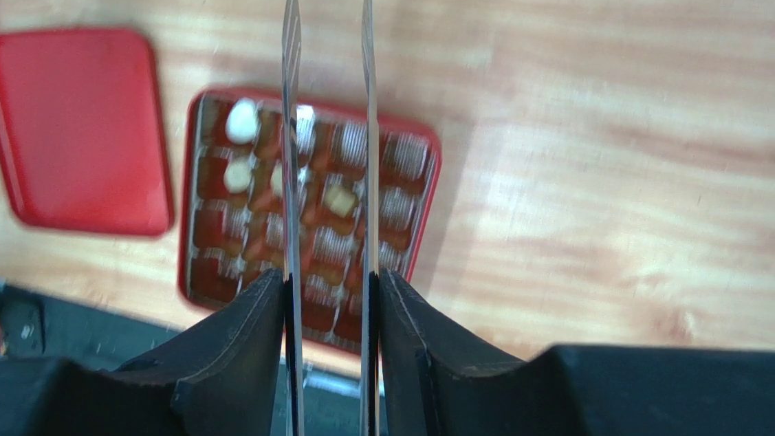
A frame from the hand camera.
Gripper's trailing side when heading for the red lid, camera view: left or right? Answer: right
To drag the red lid away from the centre of the photo, which way should it be pulled, left or right? Answer: left
Suppose a robot must pull the tray at (232, 221), not push it, so it lines up with the image centre. Which side of the tray at (232, 221) should the gripper hold, left or right? Answer: right
